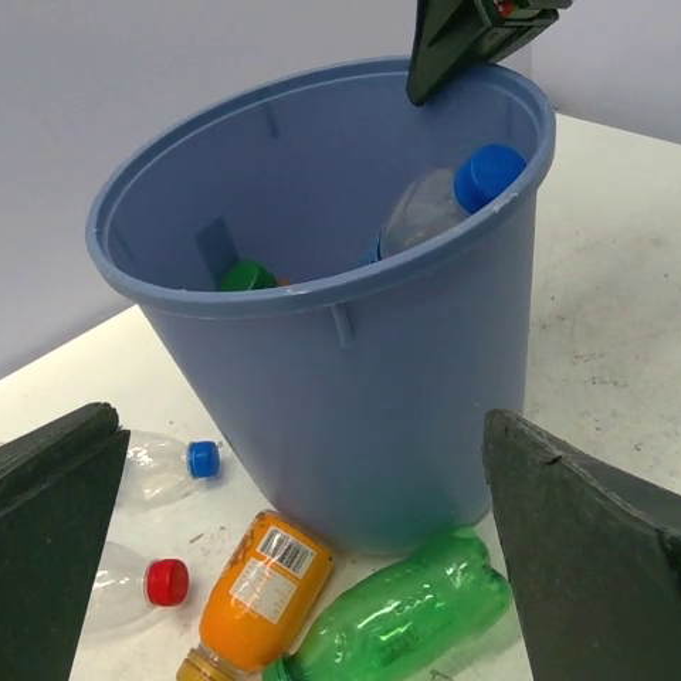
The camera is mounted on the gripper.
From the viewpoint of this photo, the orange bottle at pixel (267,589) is 38.1 centimeters away.
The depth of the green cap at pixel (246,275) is 45.4 centimeters.
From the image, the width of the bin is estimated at 22.0 centimeters.
